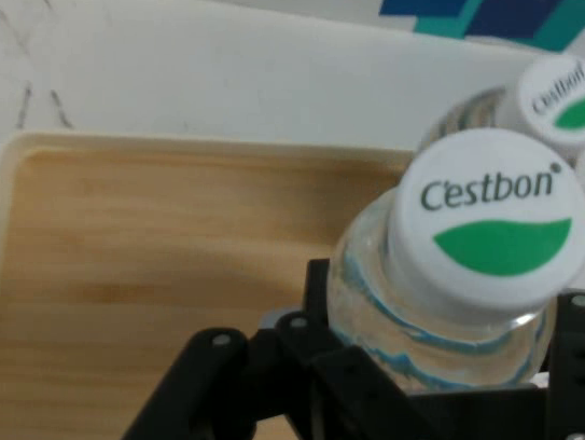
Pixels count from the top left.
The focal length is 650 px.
<question>Is pixel (342, 215) at less than 90 centimeters from the camera?</question>
<answer>yes</answer>
<question>Camera distance of the tray @ (169, 275)?</question>
<answer>about 37.2 centimeters</answer>
<question>I'm checking: pixel (249, 27) further than 80 centimeters from the camera?</question>
<answer>no</answer>
<question>i need the depth for pixel (278, 194)</question>
<answer>about 38.8 centimeters</answer>
<question>Estimate how far from the lens pixel (92, 31) is.</question>
<answer>about 41.1 centimeters</answer>
<question>How far does the camera sit from pixel (277, 87)?</question>
<answer>about 40.7 centimeters</answer>
<question>How far away from the viewer does pixel (108, 106) sit?</question>
<answer>about 40.0 centimeters</answer>
